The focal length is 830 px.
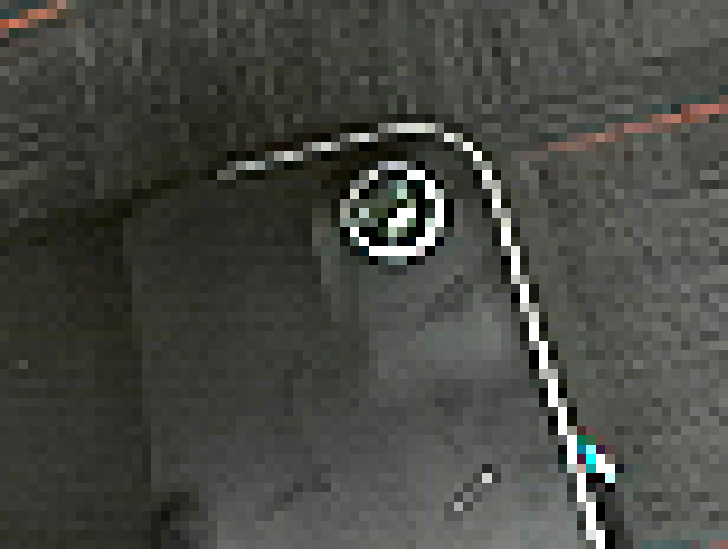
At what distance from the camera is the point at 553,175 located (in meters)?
0.740

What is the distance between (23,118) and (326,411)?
0.569 meters

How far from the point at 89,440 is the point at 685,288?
47.9 centimetres

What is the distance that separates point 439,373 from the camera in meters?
0.457

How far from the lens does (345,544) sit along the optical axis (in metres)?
0.451

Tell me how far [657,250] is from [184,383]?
41.9 cm

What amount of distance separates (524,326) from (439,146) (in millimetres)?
110

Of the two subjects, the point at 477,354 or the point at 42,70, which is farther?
the point at 42,70

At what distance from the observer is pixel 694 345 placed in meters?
0.718

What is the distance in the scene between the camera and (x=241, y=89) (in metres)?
0.798

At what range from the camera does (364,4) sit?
2.558 ft

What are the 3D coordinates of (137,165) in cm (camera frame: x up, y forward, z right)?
(11.1, 81.5, -23.1)

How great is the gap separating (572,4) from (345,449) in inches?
18.48

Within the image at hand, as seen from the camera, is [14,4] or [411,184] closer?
[411,184]

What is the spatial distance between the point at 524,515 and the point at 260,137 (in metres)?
0.469

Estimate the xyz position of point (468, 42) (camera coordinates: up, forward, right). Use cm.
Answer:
(20.7, 76.0, 8.9)

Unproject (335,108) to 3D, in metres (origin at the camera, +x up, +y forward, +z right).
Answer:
(0.155, 0.779, -0.028)

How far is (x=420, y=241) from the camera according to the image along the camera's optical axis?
1.529ft

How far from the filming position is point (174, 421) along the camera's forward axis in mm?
485

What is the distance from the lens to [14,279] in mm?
581

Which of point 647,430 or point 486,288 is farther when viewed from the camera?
point 647,430
